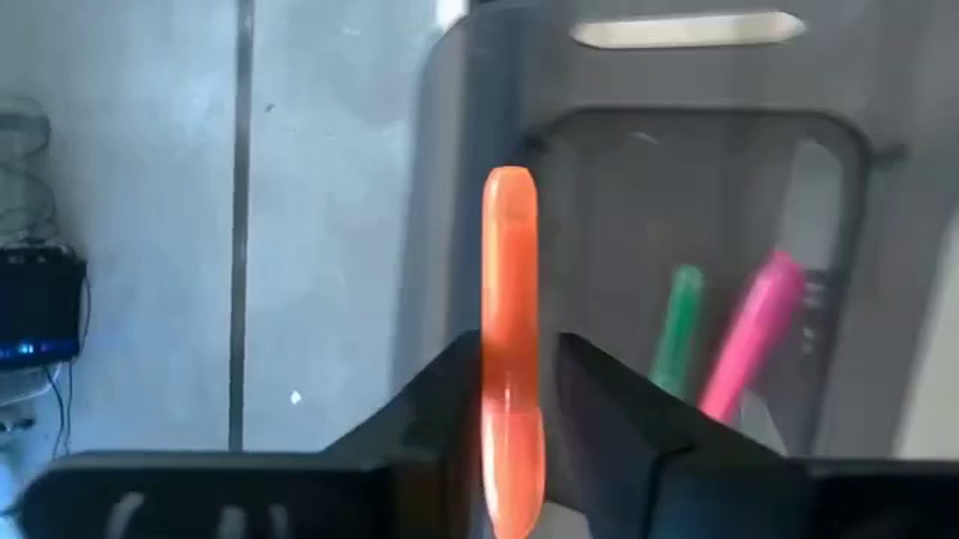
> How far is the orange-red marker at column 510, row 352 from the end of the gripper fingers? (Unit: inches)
about 0.5 in
